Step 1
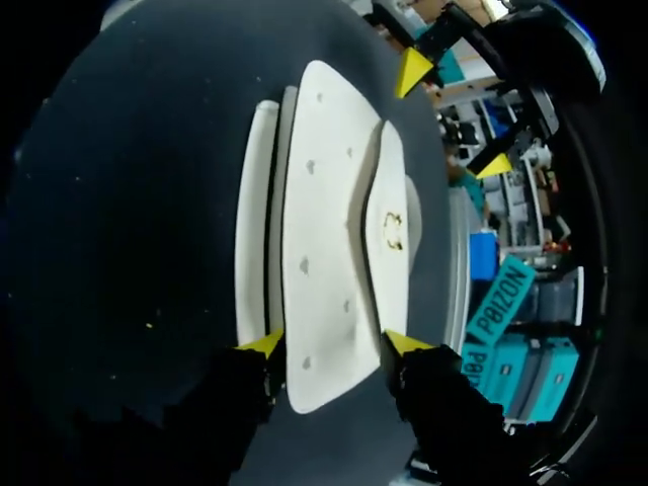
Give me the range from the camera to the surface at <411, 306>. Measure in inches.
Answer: 11.7 in
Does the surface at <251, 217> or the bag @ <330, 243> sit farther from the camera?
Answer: The surface at <251, 217>
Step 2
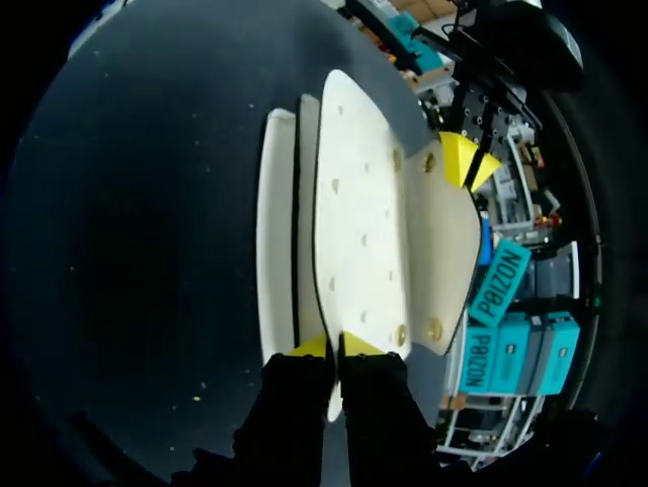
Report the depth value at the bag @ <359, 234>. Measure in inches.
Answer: 4.9 in
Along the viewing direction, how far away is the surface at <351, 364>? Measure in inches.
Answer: 2.9 in
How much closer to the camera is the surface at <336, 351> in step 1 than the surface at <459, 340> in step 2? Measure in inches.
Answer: 25.6 in
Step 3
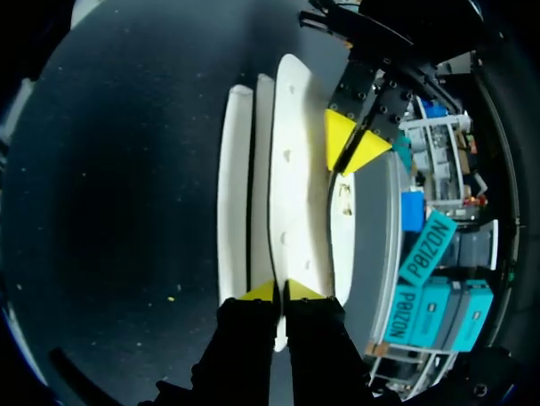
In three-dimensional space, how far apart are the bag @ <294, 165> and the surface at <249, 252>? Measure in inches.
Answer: 3.0 in
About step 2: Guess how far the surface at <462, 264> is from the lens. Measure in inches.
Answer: 5.6 in
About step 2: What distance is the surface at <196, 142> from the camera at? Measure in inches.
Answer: 3.7 in
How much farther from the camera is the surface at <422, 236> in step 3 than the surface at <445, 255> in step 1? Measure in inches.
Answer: 7.9 in
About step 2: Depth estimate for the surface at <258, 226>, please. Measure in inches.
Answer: 4.9 in
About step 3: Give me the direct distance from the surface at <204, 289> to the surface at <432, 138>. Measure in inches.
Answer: 116.7 in
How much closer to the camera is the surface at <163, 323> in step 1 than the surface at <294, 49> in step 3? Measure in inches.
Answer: 4.8 in
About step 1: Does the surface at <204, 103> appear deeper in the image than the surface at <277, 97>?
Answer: No
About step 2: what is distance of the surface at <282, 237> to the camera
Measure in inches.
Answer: 5.3 in
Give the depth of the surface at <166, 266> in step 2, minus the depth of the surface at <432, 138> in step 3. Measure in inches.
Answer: -66.0 in
